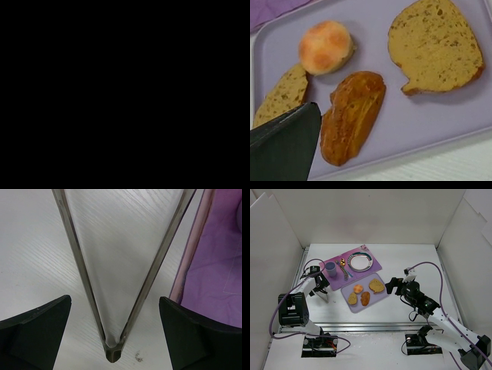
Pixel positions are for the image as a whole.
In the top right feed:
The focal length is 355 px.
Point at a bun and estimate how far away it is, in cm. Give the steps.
Location: (325, 47)
Edge pixels: (300, 63), (349, 33)
Size in the image = √((349 − 300)² + (63 − 33)²) = 57 px
Real size ≈ 6.6 cm
Depth = focal length × real size ÷ size in the image = 355 × 6.6 ÷ 57 = 41.1 cm
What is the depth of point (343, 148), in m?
0.36
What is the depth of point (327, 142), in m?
0.37
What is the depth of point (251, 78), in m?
0.46
